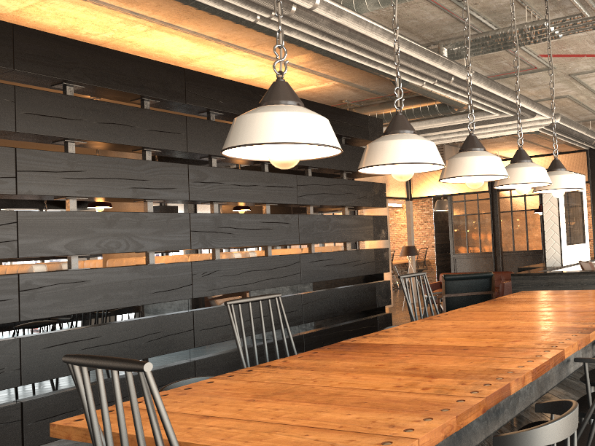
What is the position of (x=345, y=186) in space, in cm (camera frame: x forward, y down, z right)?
(670, -40, 51)

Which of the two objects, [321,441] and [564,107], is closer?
[321,441]

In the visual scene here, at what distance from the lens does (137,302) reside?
4881mm

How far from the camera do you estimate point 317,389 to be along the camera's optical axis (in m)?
2.08

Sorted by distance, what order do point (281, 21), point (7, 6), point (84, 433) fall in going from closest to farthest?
point (84, 433), point (281, 21), point (7, 6)

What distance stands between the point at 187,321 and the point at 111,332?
0.60 metres

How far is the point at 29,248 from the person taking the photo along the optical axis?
4.39m

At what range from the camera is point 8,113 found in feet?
14.3

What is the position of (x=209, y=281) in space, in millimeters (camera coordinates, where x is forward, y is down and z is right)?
(5344, 474, -664)

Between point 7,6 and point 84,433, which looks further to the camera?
point 7,6

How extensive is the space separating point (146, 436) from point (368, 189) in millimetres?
5431

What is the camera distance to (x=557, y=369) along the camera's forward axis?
2.30 metres

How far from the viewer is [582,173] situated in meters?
9.88

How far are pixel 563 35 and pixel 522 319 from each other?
8.82ft

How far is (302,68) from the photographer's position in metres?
6.44

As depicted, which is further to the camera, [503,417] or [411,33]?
[411,33]

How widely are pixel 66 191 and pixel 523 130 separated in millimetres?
5805

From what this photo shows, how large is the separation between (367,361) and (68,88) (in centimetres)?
325

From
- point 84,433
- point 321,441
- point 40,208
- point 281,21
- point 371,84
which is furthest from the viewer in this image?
point 40,208

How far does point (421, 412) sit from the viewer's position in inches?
64.8

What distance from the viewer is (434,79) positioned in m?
5.48

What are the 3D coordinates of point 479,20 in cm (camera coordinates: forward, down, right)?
(491, -172, 149)

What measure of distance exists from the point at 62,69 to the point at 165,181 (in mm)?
1007
